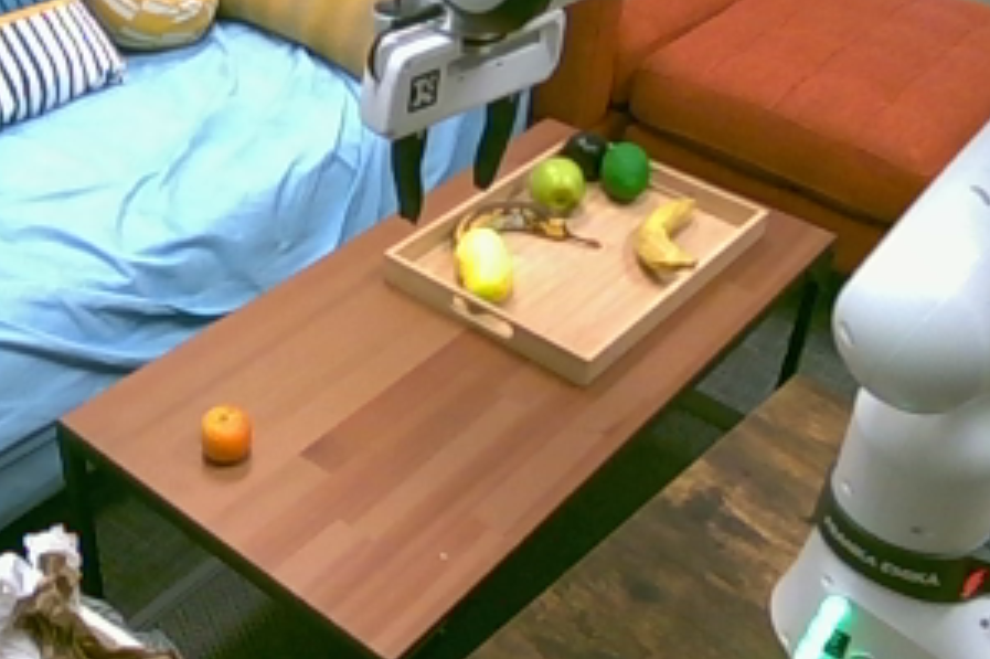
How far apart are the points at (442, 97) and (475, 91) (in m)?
0.038
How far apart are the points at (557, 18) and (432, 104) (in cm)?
13.8
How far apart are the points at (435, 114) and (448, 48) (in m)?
0.056
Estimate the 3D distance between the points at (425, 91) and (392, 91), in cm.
3.7
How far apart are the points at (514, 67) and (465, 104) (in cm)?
5.8
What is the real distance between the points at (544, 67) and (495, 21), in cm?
25.1
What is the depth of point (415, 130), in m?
1.053
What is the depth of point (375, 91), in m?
1.011
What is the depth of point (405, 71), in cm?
100.0
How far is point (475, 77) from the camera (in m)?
1.060
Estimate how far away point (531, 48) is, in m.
1.091
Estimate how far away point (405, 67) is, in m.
0.998
